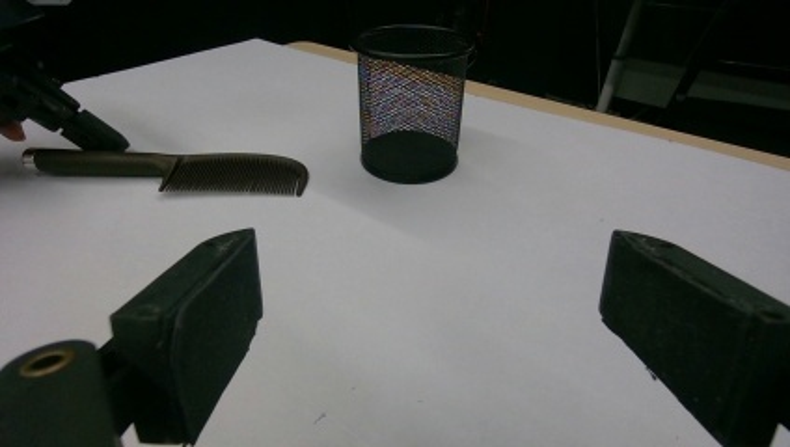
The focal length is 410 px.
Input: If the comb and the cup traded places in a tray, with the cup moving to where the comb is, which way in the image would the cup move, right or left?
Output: left
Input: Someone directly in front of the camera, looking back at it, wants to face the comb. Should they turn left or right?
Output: right
